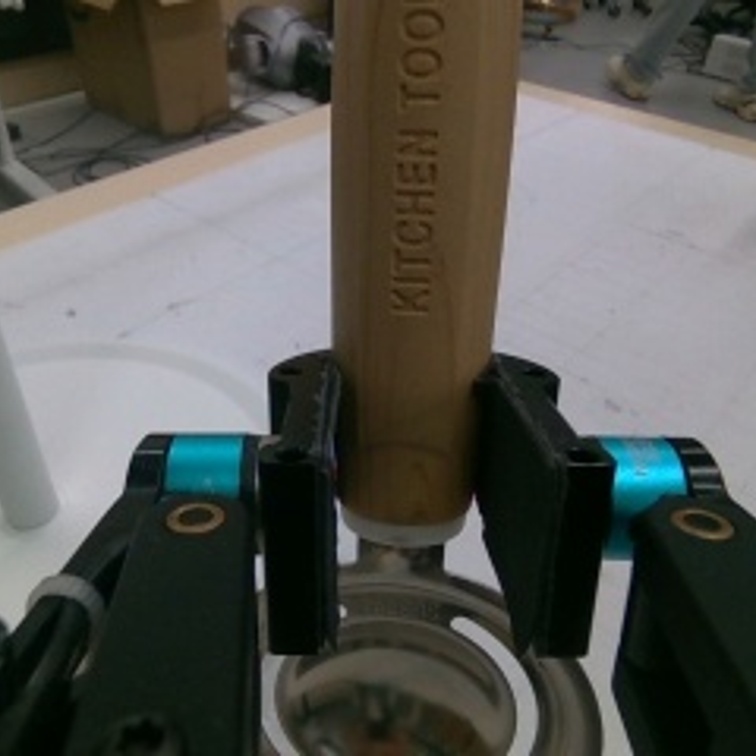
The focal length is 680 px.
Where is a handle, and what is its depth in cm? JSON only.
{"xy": [414, 237], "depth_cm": 9.0}
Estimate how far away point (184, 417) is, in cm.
29.0
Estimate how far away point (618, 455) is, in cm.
8.0
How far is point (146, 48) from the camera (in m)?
1.972
